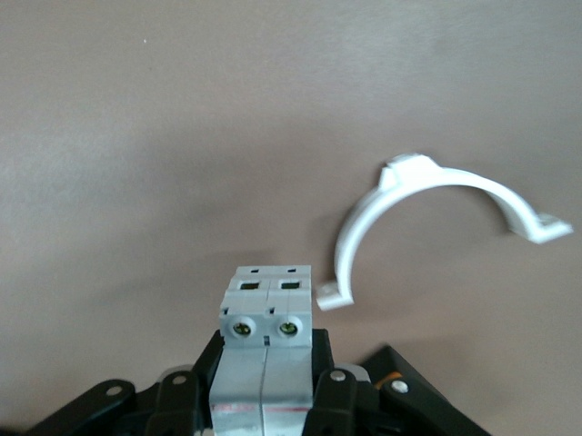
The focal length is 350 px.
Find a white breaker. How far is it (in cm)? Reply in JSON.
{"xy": [261, 391], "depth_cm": 11.6}
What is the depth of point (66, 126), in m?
0.20
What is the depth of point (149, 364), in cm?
25.8
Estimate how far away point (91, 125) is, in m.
0.20
